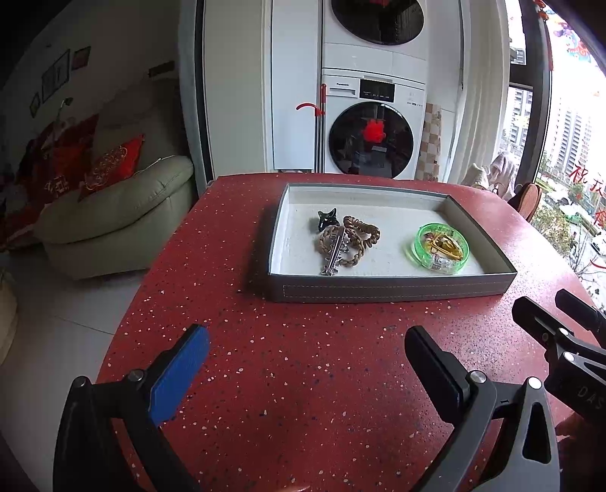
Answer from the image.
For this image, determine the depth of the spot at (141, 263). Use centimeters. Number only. 85.1
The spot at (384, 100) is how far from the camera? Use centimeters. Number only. 99.3
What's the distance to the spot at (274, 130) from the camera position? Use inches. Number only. 45.5
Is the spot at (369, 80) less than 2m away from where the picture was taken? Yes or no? Yes
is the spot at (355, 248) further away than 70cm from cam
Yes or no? No
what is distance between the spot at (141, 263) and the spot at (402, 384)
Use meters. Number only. 1.065
